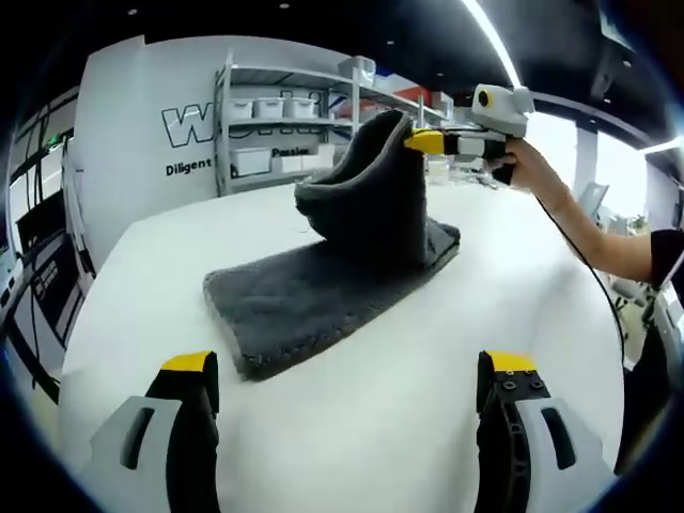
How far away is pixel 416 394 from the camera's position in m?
0.136

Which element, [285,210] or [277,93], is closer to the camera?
[285,210]

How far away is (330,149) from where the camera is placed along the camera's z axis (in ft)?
8.343

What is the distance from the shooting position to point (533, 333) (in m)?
0.171

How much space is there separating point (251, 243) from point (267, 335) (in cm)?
25.6

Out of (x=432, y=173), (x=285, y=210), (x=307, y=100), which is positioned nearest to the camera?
(x=285, y=210)

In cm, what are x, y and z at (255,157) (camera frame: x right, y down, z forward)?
(-91.2, -100.2, 201.6)

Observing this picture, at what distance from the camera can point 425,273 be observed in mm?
277

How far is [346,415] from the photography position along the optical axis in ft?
0.406

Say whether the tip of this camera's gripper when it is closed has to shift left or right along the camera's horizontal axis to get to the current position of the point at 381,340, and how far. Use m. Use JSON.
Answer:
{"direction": "right", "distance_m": 0.033}

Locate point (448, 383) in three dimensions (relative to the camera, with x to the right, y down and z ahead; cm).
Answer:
(7.8, 9.7, 14.2)

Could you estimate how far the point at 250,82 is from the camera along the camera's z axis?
1.823 m

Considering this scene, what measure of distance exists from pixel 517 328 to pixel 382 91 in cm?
324.0

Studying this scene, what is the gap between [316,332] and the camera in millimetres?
175

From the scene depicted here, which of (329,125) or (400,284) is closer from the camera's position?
(400,284)

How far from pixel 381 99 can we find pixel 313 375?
3.787m

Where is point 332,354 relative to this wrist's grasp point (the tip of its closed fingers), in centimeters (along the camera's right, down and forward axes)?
(-0.8, 3.0, 5.0)

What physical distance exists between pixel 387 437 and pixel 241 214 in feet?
1.989

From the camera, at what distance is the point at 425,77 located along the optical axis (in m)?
3.383

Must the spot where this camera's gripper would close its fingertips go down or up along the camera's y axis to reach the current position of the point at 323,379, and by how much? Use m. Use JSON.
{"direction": "down", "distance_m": 0.041}

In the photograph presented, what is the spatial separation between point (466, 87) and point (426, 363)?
5.825 m

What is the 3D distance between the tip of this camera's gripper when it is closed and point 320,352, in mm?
62

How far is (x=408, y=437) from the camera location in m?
0.105

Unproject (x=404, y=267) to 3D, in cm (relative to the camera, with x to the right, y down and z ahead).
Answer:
(7.3, 1.4, 27.8)

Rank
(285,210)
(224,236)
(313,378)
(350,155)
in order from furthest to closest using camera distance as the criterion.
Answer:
(285,210)
(224,236)
(350,155)
(313,378)

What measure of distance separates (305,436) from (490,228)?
574 mm
